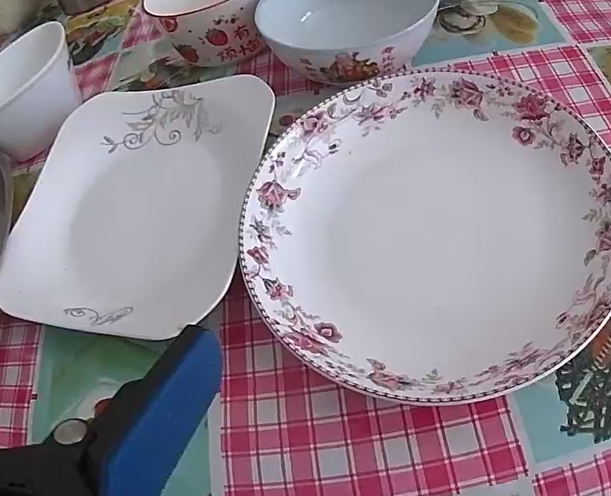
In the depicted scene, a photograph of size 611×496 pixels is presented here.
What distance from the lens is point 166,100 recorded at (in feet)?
0.997

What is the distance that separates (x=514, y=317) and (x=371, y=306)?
63 mm

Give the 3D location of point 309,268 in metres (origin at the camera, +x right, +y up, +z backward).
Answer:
(0.002, -0.010, -0.229)

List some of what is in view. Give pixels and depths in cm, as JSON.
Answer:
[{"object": "floral plate", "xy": [437, 239], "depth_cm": 22.5}]

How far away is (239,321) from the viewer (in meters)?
0.233

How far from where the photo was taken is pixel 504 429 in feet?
0.568

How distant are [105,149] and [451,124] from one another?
0.229 meters

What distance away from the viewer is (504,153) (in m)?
0.236

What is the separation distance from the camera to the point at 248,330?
0.229m

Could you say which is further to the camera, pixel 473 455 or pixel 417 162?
pixel 417 162

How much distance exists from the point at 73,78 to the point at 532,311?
0.363 metres

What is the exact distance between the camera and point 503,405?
179 mm

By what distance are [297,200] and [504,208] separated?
10.5 centimetres

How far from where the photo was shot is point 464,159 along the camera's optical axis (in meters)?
0.242

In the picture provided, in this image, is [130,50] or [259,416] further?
[130,50]

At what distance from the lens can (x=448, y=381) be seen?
0.176 metres

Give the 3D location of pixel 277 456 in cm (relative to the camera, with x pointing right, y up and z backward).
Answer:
(-1.5, -8.8, -19.1)
